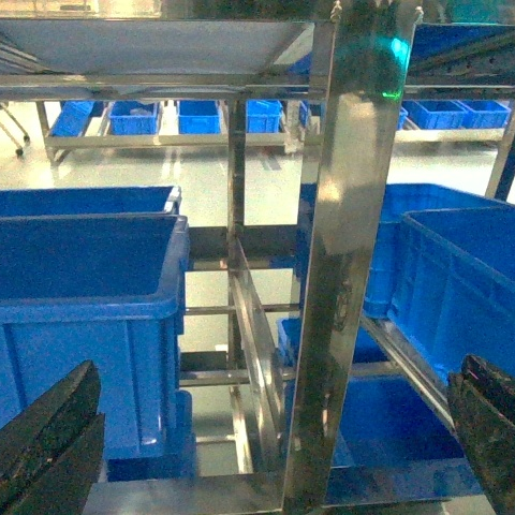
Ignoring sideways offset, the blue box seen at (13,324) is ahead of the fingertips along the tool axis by 0.209 meters.
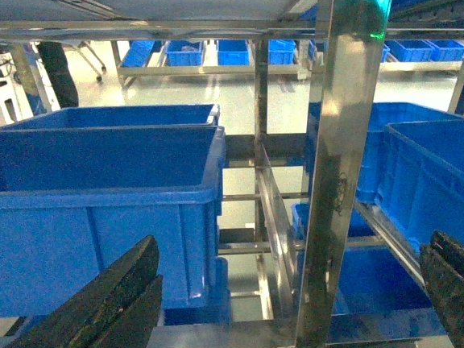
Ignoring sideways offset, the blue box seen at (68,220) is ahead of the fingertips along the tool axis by 0.205 meters.
